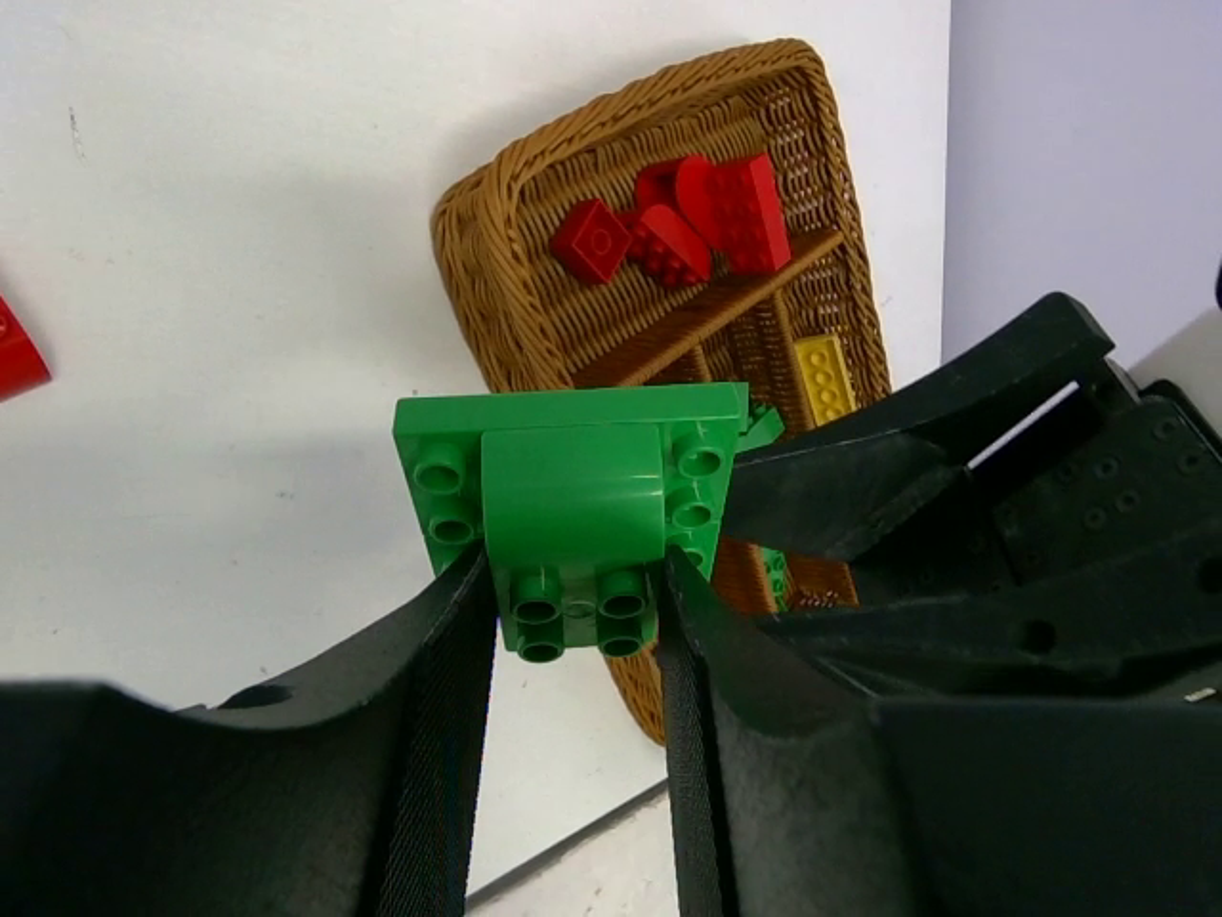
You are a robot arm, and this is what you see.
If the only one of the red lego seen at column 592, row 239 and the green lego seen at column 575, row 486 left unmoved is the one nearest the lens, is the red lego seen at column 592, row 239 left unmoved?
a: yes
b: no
b
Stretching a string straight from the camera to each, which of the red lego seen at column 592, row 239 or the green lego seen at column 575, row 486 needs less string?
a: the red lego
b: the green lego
b
